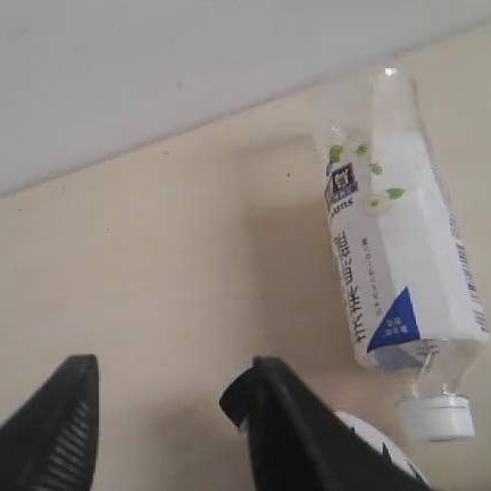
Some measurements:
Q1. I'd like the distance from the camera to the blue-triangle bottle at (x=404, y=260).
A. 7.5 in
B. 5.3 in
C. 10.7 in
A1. C.

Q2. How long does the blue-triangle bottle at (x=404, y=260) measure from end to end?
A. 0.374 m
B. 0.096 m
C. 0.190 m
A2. C.

